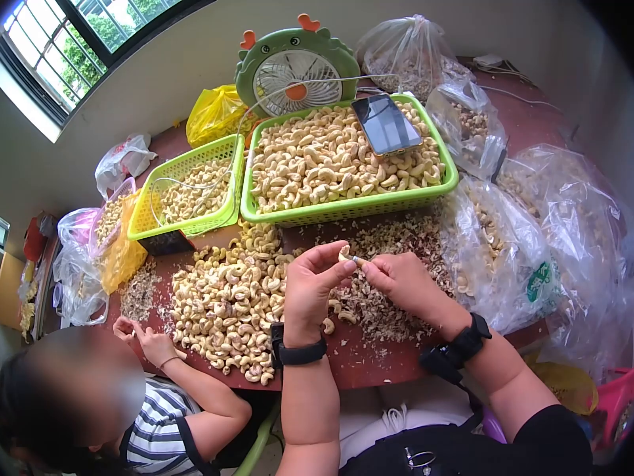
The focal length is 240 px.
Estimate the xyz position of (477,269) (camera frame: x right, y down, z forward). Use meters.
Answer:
(0.244, 0.044, 0.308)

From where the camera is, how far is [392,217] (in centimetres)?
42.0

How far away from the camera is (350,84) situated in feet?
1.43

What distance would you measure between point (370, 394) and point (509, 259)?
0.37 metres

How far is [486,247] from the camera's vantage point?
311 millimetres

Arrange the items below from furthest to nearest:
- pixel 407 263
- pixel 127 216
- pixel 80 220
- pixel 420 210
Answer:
pixel 80 220 > pixel 127 216 > pixel 420 210 > pixel 407 263

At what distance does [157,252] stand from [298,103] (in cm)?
50.5

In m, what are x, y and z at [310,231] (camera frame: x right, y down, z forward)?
(-0.011, -0.011, 0.443)

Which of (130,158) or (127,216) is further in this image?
(130,158)

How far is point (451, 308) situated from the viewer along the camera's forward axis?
0.26 m

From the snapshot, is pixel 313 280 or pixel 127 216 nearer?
pixel 313 280

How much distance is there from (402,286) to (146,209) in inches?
25.25

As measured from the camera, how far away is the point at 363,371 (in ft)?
1.04

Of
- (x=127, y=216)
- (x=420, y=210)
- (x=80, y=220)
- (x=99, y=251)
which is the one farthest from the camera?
(x=80, y=220)

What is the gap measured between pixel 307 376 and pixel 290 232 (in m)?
0.26

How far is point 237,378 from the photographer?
0.35 metres

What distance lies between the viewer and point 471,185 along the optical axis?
1.119 ft

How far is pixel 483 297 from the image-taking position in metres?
0.29

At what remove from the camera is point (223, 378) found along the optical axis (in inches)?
14.01

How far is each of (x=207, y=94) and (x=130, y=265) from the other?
520 mm

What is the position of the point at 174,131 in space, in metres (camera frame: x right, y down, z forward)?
(-0.605, -0.470, 0.846)

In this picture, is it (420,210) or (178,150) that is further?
(178,150)

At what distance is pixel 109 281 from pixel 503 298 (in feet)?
2.80
